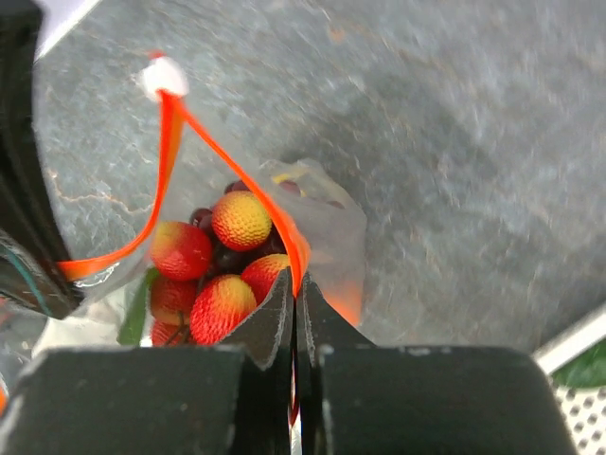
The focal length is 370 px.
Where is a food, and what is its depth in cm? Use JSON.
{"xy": [223, 303], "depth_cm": 18.1}
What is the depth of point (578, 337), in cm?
21.9
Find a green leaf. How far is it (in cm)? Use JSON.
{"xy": [583, 372], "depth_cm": 25.8}
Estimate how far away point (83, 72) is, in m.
0.469
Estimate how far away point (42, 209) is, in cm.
14.0
